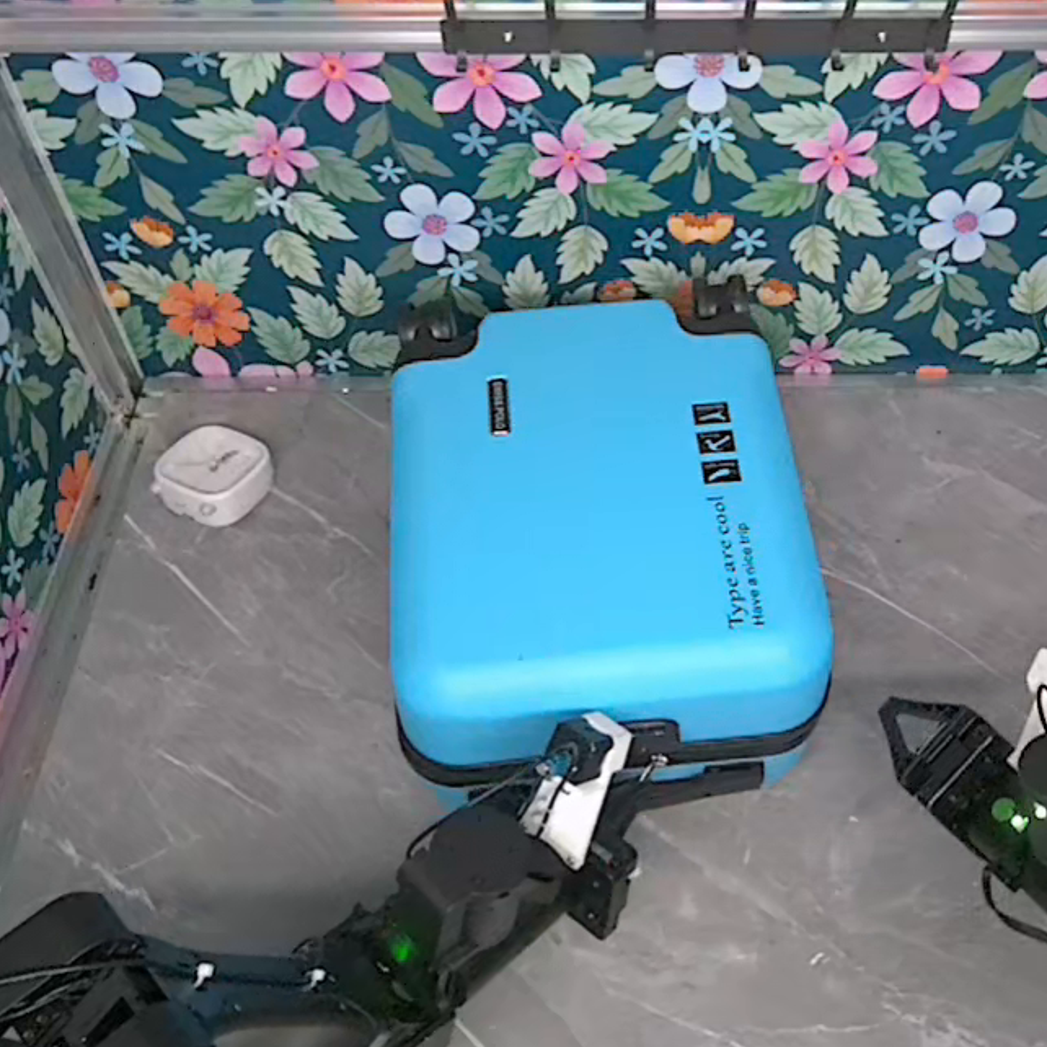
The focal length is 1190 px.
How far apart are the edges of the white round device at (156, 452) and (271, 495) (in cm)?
12.3
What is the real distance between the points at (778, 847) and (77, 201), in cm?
83.8
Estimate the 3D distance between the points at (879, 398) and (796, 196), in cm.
23.7
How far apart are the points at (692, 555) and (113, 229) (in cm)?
66.5
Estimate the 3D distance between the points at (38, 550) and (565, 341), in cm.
55.8
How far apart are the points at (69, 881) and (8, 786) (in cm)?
14.3
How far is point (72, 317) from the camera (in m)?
1.155
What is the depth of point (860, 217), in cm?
110.9
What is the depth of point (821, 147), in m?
1.055
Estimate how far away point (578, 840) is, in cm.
74.3
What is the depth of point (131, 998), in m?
0.491
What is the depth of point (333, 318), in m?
1.198
